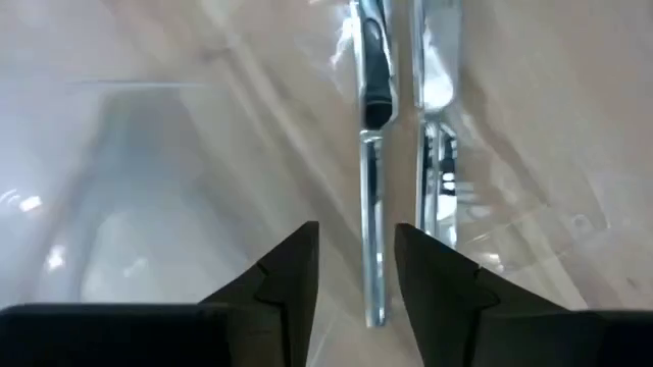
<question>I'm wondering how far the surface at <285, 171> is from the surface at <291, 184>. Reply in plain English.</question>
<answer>A straight line from the surface at <291, 184> to the surface at <285, 171> would be 0.8 centimeters long.</answer>
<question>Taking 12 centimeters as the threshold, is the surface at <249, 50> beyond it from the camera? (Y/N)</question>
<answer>Y</answer>
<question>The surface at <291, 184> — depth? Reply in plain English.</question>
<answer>The surface at <291, 184> has a depth from the camera of 20.4 centimeters.</answer>
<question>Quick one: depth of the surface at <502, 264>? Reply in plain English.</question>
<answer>From the viewpoint of this photo, the surface at <502, 264> is 18.3 centimeters away.</answer>
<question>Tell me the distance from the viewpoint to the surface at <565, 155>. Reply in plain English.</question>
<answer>Along the camera's viewing axis, the surface at <565, 155> is 17.4 centimeters out.</answer>
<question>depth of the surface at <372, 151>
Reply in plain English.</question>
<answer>The camera sees the surface at <372, 151> at a depth of 17.9 centimeters.</answer>
